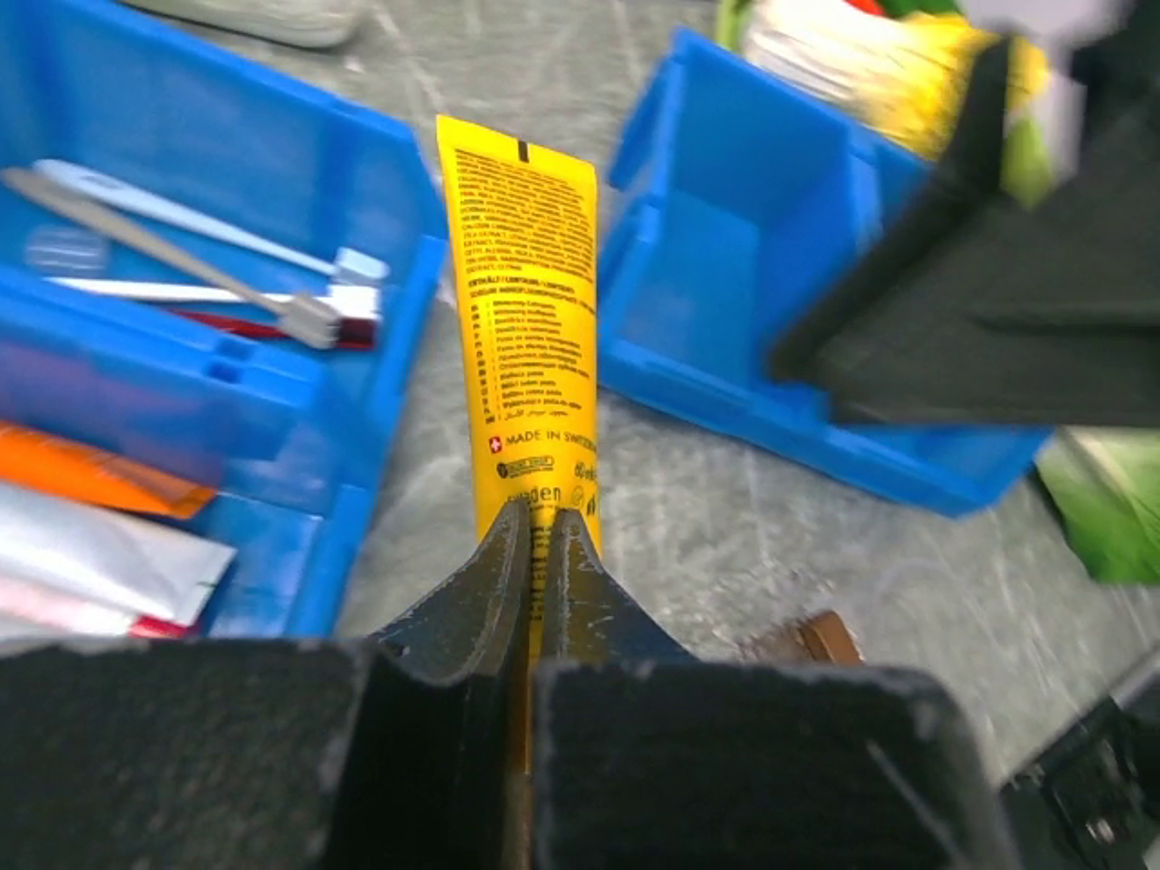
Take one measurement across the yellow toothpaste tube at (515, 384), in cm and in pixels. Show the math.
True span ~ 3.0 cm
Opposite edges: (466, 389), (594, 377)
Span in pixels = sqrt((594 - 466)**2 + (389 - 377)**2) = 129 px
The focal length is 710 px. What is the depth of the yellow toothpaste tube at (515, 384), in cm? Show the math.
Depth = focal length * true span / span in pixels = 710 * 3.0 / 129 = 16.5 cm
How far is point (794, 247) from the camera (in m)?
0.520
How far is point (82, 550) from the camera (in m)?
0.277
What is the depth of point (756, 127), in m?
0.512
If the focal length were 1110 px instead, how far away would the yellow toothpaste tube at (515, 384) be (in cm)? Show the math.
Depth = focal length * true span / span in pixels = 1110 * 3.0 / 129 = 25.8 cm
